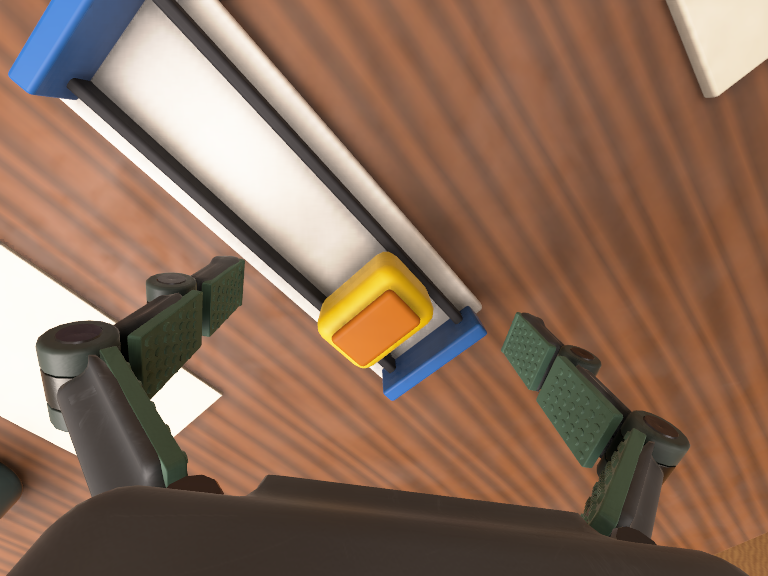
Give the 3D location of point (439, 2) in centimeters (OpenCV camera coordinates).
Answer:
(2.6, -13.3, 15.4)

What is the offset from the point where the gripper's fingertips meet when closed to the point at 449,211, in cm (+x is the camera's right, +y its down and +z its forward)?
(4.0, -5.5, 2.5)

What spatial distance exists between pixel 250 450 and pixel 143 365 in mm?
211

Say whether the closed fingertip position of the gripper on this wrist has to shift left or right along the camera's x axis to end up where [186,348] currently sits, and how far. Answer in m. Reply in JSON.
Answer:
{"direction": "left", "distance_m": 0.069}

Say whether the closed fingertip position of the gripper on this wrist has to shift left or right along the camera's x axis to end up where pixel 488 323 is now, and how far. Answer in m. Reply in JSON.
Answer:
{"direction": "right", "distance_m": 0.073}

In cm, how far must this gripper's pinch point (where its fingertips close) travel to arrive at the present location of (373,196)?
6.1

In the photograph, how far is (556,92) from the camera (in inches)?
6.75

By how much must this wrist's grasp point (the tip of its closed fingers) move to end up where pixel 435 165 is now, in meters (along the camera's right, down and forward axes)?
(0.030, -0.078, 0.014)

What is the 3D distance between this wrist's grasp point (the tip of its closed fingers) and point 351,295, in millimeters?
19

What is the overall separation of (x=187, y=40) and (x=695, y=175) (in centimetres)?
27.6

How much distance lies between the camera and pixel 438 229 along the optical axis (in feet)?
0.653

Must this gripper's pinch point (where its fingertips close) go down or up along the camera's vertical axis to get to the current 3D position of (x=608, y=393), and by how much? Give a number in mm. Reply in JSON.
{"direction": "down", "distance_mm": 27}

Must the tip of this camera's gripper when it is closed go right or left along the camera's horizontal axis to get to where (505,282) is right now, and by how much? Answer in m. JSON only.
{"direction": "right", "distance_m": 0.080}

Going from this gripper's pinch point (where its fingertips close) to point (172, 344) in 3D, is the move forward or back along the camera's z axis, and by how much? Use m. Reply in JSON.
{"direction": "back", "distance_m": 0.063}

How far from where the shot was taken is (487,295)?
21.9 centimetres

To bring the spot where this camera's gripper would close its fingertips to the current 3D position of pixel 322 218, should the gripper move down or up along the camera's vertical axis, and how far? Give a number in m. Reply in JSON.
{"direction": "up", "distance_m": 0.049}

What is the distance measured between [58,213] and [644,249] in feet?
1.148

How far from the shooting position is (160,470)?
2.38 inches

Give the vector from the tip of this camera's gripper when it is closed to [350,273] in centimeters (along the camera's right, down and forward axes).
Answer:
(-1.9, -1.9, 2.8)

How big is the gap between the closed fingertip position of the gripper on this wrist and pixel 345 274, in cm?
4.0
